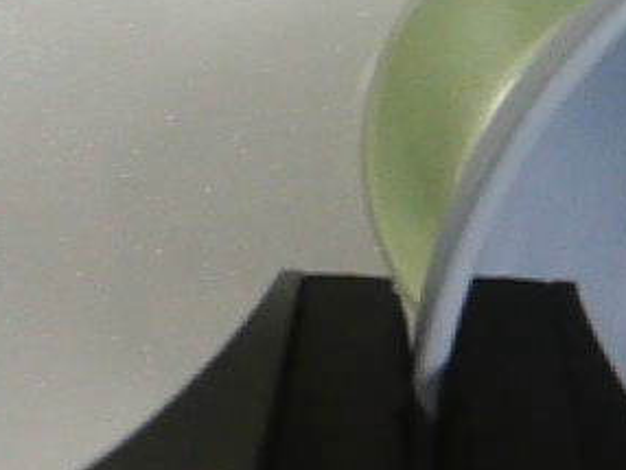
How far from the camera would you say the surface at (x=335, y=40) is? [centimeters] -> 32.7 centimeters
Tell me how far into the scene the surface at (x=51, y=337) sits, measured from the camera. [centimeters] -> 33.2 centimeters
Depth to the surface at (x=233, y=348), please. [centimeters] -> 10.0 centimeters
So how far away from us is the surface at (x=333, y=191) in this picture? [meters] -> 0.330 meters
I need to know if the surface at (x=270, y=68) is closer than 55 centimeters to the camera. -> yes
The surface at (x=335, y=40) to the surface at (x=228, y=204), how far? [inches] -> 2.3 inches
